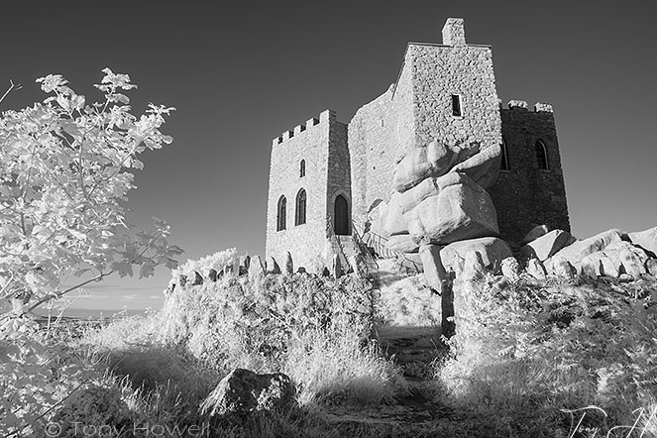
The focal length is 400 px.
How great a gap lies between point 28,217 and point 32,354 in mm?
940

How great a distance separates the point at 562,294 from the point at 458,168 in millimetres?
8573

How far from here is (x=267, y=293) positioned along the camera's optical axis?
255 inches

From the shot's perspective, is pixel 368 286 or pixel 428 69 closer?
pixel 368 286

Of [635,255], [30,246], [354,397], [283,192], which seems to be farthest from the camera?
[283,192]

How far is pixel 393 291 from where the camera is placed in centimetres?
1118

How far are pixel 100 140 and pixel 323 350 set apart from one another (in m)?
4.02

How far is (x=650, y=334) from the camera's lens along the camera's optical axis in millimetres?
4905

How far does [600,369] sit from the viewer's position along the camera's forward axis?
4677 mm

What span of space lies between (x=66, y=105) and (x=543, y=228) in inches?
589

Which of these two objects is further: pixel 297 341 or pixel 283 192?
pixel 283 192

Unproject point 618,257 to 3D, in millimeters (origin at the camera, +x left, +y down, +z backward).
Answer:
(-4525, 583, -6333)

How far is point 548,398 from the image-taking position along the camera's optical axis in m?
4.47

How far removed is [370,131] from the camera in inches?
739

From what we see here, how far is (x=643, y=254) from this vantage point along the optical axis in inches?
256

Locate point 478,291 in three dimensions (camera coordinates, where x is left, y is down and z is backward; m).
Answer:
(-2.10, 1.01, -5.71)

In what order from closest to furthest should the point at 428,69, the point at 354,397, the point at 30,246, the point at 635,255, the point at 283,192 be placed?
the point at 30,246 → the point at 354,397 → the point at 635,255 → the point at 428,69 → the point at 283,192

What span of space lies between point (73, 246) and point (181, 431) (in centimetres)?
192

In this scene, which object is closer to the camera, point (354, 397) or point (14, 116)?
point (14, 116)

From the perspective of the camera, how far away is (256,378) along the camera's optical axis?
167 inches

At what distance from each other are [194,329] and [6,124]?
186 inches

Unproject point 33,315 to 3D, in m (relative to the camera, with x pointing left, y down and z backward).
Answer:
(1.93, 0.63, -2.67)

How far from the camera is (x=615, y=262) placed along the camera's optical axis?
6104mm
